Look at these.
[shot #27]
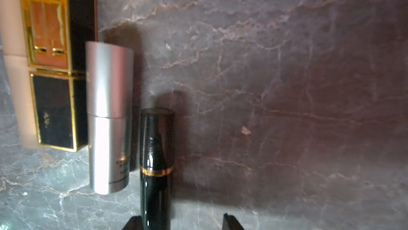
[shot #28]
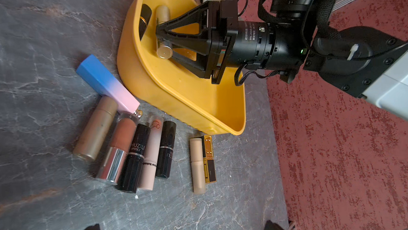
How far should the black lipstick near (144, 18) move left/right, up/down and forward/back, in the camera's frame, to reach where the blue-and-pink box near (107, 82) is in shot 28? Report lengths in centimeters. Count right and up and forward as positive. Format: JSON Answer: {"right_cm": -3.0, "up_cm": -9.9, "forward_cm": -5.4}
